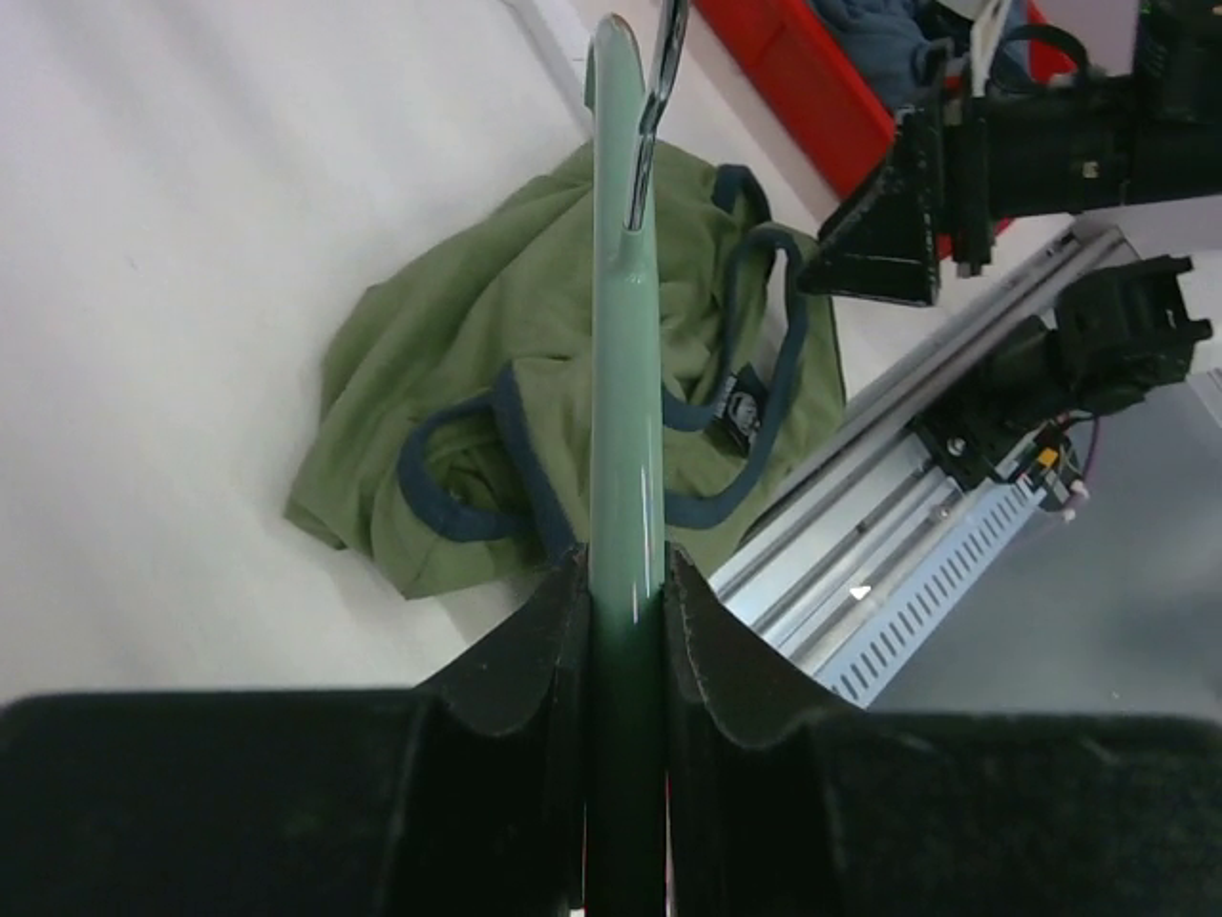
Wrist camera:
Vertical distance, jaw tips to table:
25.3 cm
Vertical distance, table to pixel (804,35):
6.5 cm
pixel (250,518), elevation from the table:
0.0 cm
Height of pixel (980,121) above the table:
20.8 cm
